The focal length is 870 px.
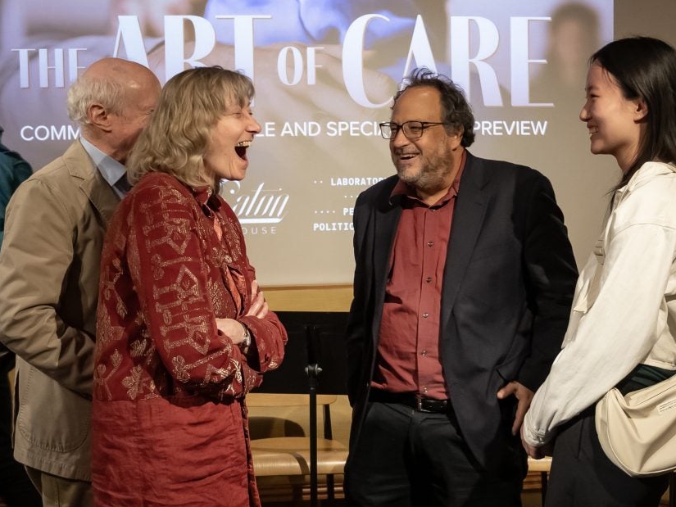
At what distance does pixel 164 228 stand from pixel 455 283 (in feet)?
3.17

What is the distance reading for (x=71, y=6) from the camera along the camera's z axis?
4123 mm

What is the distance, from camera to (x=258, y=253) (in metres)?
4.25

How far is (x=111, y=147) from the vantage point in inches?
91.1

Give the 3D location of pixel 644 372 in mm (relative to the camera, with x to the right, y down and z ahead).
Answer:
(654, 254, 1845)

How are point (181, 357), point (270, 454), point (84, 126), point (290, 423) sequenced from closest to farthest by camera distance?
point (181, 357) < point (84, 126) < point (270, 454) < point (290, 423)

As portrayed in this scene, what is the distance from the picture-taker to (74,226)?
85.8 inches

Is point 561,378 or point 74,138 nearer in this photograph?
point 561,378

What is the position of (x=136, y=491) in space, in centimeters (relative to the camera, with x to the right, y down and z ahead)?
(-41, 49, 179)

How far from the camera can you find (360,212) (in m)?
2.72

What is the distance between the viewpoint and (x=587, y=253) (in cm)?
430

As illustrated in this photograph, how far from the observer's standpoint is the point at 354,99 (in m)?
4.21

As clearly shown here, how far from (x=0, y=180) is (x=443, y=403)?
1.55 m

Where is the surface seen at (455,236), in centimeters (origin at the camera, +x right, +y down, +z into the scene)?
(33, -5, 246)

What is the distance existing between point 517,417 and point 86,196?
1278 mm

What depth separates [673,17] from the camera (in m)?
4.26

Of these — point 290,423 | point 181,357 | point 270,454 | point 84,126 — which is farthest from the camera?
point 290,423

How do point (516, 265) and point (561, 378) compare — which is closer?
point (561, 378)

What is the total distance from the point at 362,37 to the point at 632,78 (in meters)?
2.43

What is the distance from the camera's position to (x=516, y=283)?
2457 mm

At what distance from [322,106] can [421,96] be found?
1.65m

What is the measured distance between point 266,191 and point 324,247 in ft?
1.29
